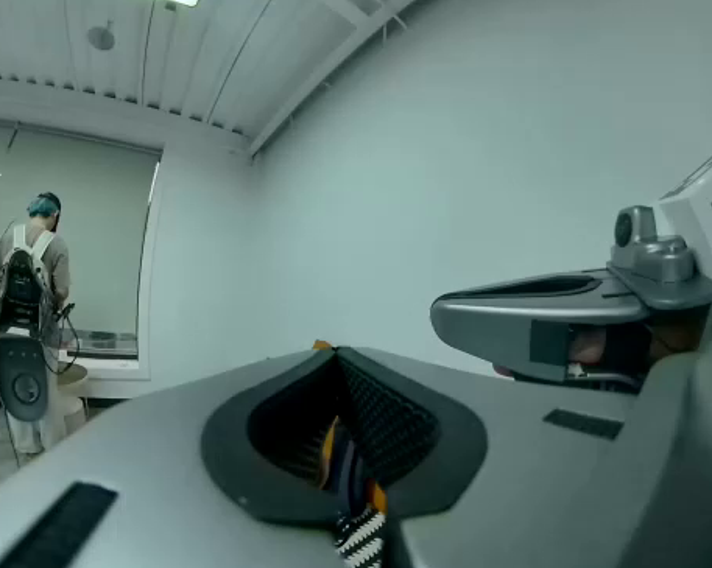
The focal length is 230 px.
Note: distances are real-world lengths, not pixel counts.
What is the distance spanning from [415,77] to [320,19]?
0.830m

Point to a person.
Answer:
(58, 260)

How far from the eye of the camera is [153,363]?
1.619 meters

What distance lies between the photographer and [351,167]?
1.288 m

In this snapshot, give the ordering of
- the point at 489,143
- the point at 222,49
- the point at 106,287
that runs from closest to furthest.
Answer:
the point at 489,143
the point at 222,49
the point at 106,287

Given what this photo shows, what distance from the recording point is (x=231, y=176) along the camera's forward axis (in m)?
2.074

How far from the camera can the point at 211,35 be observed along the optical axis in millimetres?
852

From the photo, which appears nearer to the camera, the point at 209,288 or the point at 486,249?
the point at 486,249

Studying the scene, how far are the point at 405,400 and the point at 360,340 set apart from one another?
120.1cm

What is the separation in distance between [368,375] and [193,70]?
236.0 cm

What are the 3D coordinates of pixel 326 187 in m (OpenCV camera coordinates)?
(-0.188, -0.635, 1.451)

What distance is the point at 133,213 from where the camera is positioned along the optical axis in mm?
1531

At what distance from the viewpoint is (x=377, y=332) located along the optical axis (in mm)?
1165

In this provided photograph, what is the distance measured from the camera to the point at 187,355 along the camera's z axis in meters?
1.832

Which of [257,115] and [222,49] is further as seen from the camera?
[257,115]

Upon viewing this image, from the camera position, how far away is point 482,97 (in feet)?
2.421

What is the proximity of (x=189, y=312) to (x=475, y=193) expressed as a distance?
2301mm

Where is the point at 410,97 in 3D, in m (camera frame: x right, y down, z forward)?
(0.314, -0.940, 0.971)
